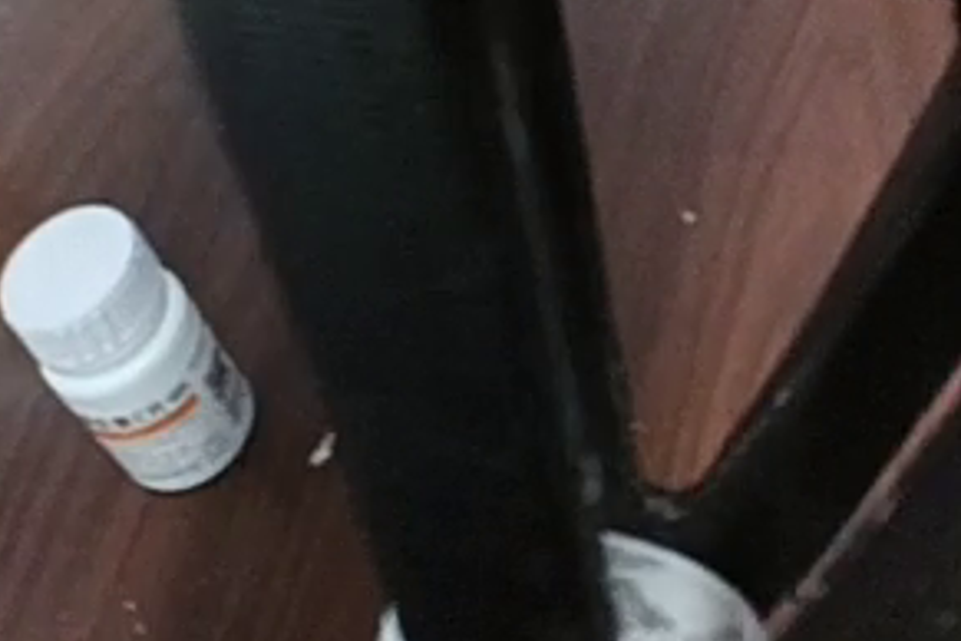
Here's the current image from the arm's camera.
Input: Which thirds line could the white vial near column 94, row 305 reach without crossing the centre of the frame: right or left?
Output: Left.
Input: Which side, left or right, should the arm veer to avoid clipping the white vial?
Output: Right.
